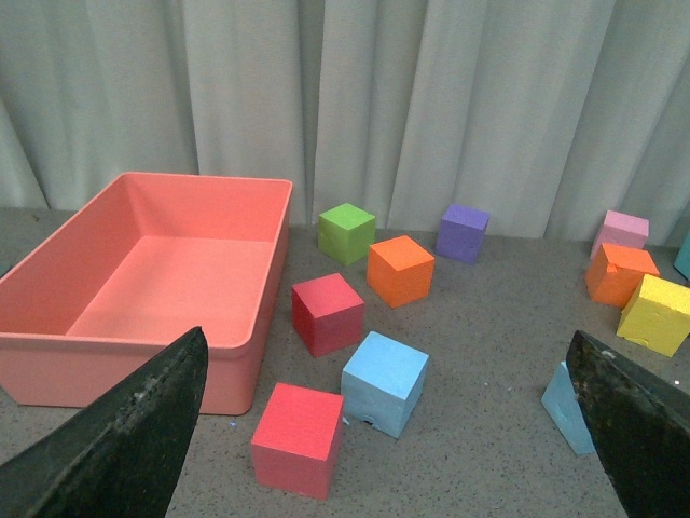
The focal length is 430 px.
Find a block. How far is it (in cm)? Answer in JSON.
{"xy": [298, 436], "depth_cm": 32.5}
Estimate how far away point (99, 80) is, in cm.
63.1
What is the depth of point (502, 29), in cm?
56.4
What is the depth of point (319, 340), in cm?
46.3
